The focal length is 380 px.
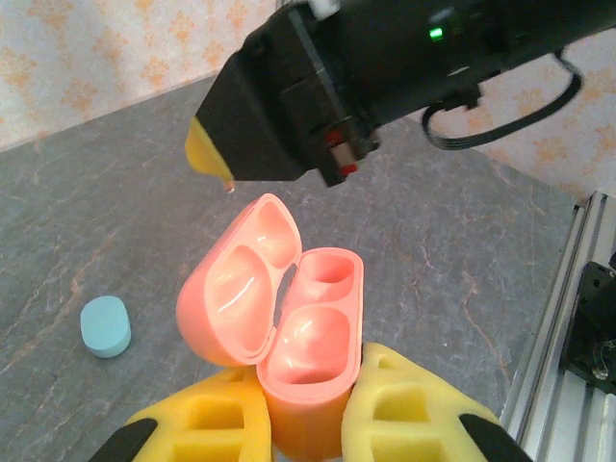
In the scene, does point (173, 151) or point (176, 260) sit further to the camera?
point (173, 151)

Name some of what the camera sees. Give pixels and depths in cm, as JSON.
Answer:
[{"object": "pink case", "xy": [313, 366], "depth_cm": 8.1}, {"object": "worktop", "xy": [433, 279], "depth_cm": 48.2}]

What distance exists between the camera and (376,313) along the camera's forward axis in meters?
0.435

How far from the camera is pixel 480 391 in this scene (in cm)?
38.8

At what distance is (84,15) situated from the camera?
544 millimetres

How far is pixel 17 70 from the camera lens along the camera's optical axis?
0.513 metres

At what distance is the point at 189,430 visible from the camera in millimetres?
61

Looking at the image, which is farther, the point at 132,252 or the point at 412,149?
the point at 412,149

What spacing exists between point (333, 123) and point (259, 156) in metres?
0.045

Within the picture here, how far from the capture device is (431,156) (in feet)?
2.232

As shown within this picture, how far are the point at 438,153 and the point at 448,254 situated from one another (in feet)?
0.821

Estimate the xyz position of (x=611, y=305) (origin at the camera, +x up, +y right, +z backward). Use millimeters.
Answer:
(-87, 365, -444)

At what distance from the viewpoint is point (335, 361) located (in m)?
0.080

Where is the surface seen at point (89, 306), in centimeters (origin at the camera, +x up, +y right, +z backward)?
(-7.3, -20.8, -36.7)

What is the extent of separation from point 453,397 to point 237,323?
0.042 m

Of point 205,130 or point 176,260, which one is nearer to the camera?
point 205,130

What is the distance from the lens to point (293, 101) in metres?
0.142

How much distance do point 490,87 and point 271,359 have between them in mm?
765
